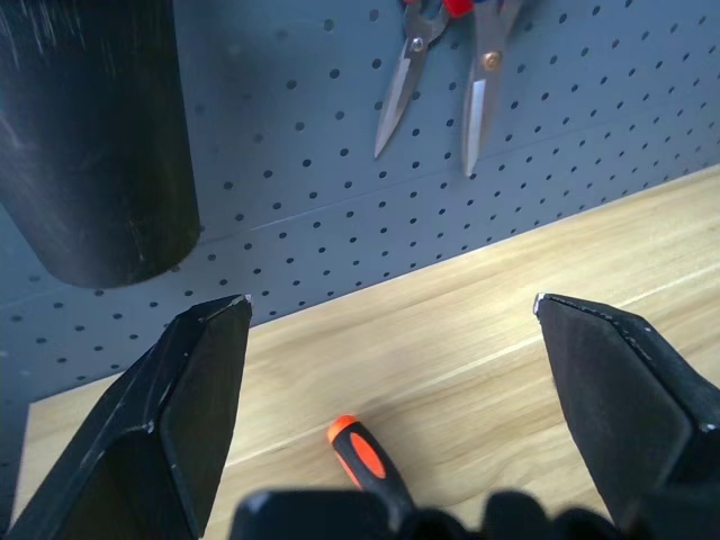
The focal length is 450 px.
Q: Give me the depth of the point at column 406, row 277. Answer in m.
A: 0.369 meters
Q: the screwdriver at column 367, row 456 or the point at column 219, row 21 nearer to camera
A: the point at column 219, row 21
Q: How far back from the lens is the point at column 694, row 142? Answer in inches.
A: 15.7 inches
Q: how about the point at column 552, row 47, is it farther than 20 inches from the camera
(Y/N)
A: N
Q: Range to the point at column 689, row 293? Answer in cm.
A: 32.9 centimeters
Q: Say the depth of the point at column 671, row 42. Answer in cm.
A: 30.4 centimeters
